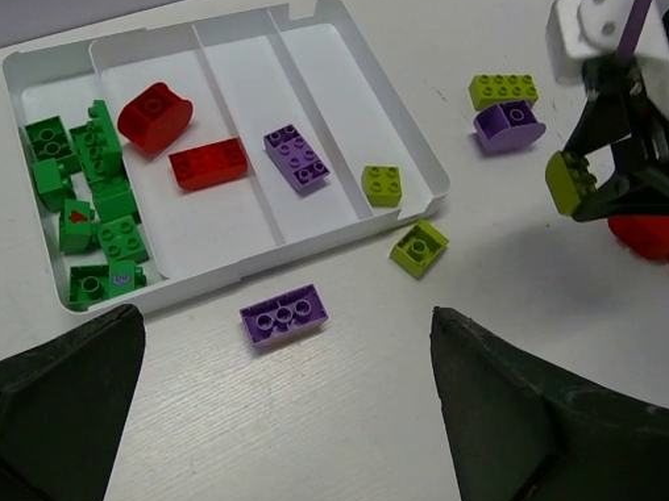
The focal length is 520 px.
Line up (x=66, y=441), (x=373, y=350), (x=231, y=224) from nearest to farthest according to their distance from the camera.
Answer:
(x=66, y=441), (x=373, y=350), (x=231, y=224)

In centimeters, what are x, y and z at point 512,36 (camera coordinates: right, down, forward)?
(20.8, -25.1, 61.8)

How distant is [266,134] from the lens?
477 millimetres

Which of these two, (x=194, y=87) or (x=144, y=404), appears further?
(x=194, y=87)

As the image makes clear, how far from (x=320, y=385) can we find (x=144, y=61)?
1.202 ft

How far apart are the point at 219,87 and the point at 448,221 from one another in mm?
252

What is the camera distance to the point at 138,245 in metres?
0.408

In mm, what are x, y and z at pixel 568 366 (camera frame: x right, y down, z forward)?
(197, 98, 445)

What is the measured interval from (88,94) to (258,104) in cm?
16.5

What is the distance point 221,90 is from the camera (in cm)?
48.7

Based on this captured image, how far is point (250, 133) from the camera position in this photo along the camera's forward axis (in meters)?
0.497

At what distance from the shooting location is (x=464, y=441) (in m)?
0.118

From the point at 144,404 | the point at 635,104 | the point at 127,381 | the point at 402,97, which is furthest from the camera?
the point at 402,97

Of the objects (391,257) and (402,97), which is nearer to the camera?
(391,257)

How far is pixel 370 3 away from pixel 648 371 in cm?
47.9

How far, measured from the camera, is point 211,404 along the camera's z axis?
38.6 centimetres

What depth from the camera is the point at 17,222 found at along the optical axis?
1.395 feet

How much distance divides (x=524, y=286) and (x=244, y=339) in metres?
0.253

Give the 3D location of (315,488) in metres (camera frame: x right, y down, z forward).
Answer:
(-0.014, 0.174, 0.372)

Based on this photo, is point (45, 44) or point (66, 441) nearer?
point (66, 441)

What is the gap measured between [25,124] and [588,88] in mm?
454

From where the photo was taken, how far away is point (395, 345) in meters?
0.430

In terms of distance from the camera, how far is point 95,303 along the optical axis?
1.253 feet
